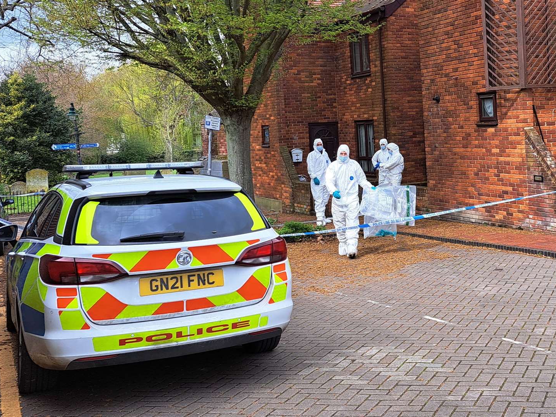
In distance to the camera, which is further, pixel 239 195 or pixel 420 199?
pixel 420 199

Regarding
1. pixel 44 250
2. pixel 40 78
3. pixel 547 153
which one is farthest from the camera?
pixel 40 78

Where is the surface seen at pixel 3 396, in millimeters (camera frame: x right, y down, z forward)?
(-2139, 1468, 5003)

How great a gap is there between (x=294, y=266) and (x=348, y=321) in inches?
150

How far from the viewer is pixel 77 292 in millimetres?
4304

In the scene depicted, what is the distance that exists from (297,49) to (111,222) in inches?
652

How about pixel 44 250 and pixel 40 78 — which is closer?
pixel 44 250

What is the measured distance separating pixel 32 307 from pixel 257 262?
5.42 ft

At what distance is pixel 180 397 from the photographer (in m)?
4.82

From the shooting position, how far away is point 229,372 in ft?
17.6

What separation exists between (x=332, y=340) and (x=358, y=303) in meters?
1.70

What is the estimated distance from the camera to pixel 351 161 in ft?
36.6

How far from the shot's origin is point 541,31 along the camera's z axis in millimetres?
12433

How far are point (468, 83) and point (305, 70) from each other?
762 centimetres

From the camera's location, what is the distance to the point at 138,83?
46.4 meters

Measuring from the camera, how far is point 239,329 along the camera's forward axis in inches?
185

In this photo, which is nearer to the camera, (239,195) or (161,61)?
(239,195)

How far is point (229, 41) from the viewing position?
13.1m

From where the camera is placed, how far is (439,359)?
5.41 m

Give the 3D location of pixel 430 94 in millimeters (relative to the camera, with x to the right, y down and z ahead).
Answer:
(3546, -2647, 14940)

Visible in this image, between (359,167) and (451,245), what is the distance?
7.60 feet

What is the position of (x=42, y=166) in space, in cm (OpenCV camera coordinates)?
(-1134, -202, 3092)

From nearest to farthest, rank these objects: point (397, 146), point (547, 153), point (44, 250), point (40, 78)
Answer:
point (44, 250) < point (547, 153) < point (397, 146) < point (40, 78)
